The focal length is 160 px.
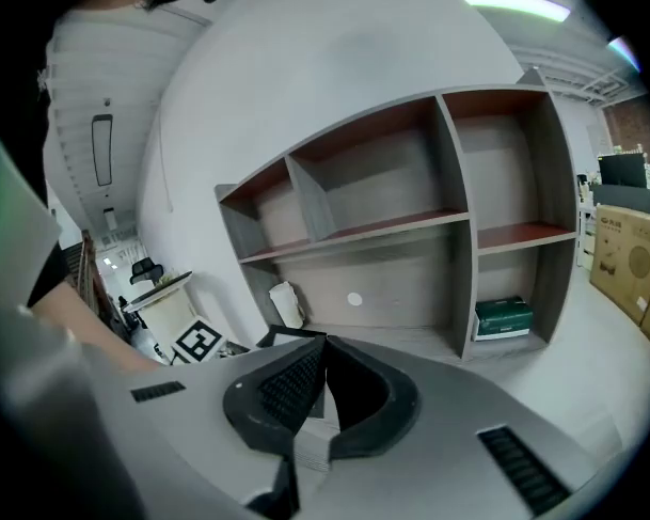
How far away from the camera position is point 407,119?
23.9 cm

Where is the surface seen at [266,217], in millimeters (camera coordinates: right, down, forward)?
(-217, -157, 565)

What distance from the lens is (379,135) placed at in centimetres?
30.7

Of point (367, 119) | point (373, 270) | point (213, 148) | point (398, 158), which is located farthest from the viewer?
point (213, 148)

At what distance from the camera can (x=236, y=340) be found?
1.17m

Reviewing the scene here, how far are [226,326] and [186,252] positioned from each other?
27.03 inches

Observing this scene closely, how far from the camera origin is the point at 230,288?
88.4cm

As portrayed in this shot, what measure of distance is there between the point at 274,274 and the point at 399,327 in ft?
1.64

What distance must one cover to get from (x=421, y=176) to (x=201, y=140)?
1017 millimetres

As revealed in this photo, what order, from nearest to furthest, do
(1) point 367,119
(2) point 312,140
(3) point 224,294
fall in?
1. (1) point 367,119
2. (2) point 312,140
3. (3) point 224,294

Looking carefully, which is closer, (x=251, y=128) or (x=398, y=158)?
(x=398, y=158)

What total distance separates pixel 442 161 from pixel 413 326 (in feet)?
1.52

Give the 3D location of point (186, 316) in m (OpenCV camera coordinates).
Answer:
(-0.871, 0.361, 0.802)

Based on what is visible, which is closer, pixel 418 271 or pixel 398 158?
pixel 398 158

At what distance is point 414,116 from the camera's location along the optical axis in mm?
230

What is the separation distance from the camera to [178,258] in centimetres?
122.5

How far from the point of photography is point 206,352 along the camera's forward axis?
6.66 inches

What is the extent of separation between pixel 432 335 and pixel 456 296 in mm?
140

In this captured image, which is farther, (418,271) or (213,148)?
(213,148)

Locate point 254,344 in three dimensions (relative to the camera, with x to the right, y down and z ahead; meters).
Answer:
(-0.496, 0.598, 1.017)

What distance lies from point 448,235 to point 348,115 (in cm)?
39.8

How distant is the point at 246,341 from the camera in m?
1.07

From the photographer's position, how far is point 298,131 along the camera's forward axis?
15.86 inches
